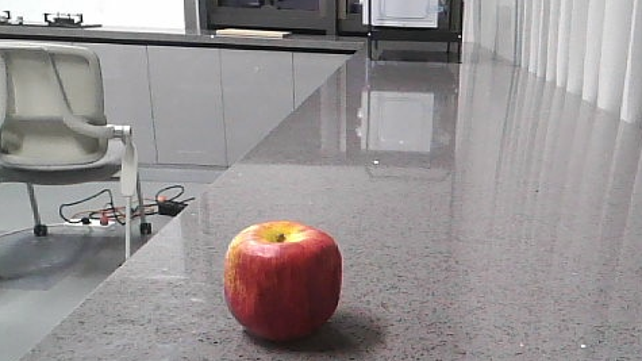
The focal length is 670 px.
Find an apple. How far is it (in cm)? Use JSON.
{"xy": [283, 280], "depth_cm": 38.5}
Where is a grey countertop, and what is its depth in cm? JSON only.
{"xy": [584, 294], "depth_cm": 49.9}
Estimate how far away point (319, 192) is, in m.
0.739
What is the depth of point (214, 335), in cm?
40.9
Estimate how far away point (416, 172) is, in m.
0.846
